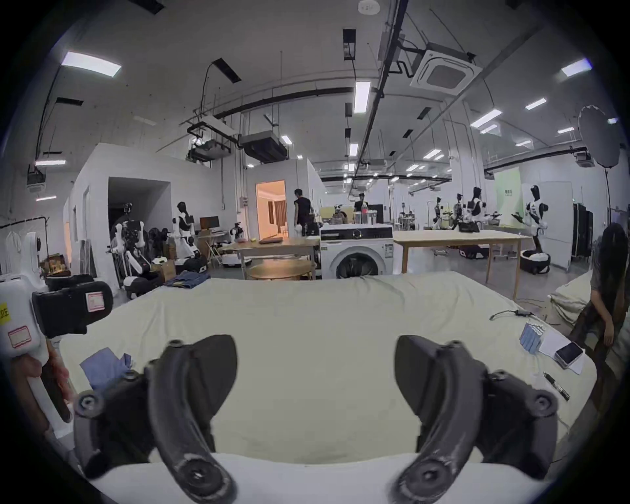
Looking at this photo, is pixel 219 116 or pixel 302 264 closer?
pixel 302 264

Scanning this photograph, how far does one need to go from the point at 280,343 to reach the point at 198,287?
0.803 meters

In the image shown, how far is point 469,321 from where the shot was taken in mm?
480

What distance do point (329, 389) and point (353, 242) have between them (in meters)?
1.194

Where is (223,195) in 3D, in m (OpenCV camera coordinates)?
(-3.194, -2.005, 5.861)

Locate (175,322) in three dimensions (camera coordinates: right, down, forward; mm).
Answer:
(-578, 289, 597)

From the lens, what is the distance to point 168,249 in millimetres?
3893

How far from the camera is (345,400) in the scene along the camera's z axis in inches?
11.98

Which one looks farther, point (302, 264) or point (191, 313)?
point (302, 264)

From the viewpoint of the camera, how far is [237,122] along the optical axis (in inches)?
196.66

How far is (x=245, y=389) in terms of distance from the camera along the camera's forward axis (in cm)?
33.3

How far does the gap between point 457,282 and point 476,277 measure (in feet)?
7.432

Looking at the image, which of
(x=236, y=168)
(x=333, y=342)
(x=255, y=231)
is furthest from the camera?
(x=255, y=231)

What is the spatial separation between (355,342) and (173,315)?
0.767 m

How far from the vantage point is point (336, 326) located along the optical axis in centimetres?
59.7

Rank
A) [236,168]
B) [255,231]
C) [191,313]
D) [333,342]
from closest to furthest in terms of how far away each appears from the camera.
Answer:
1. [333,342]
2. [191,313]
3. [236,168]
4. [255,231]

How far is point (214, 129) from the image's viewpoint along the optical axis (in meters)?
3.694

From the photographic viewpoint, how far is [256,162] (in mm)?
6449

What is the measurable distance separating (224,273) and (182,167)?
368.1 centimetres

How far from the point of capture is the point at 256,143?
478.2cm

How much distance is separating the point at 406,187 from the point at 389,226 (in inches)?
282.38

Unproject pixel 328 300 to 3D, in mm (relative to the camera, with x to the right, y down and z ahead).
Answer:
(60, 217, 815)

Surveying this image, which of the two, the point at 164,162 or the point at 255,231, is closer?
the point at 164,162
